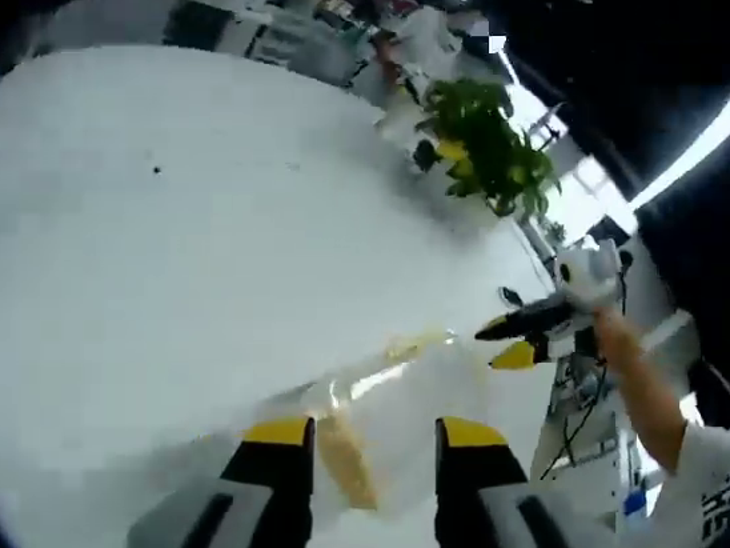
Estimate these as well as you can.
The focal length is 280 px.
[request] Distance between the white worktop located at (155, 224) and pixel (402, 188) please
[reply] 20.3 inches.
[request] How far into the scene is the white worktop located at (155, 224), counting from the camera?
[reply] 8.2 inches.
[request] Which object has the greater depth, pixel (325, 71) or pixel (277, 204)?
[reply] Pixel (325, 71).
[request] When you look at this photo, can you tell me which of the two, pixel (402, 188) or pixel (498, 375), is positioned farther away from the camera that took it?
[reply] Pixel (402, 188).
